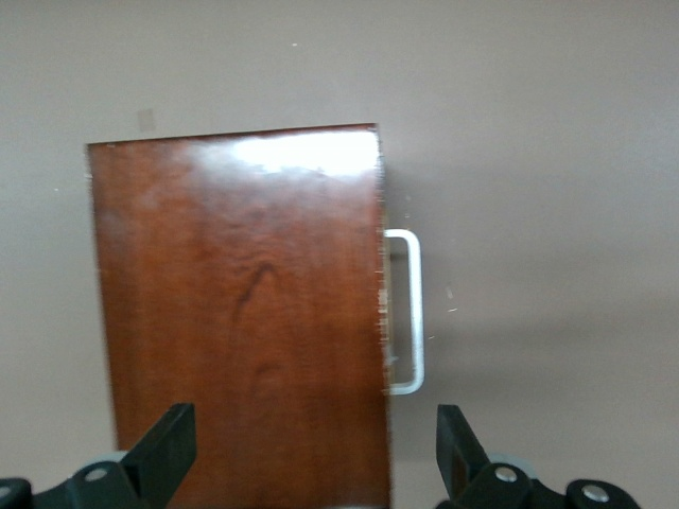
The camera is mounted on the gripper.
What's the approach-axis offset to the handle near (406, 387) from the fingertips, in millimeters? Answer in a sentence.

Along the tool axis, the handle near (406, 387) sits beyond the tool tip by 242 millimeters.

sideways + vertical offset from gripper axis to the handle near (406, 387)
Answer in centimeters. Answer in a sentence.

In gripper coordinates, pointing the fingers straight at the handle near (406, 387) calls for a shift of 7.4 centimeters right and 8.9 centimeters down.

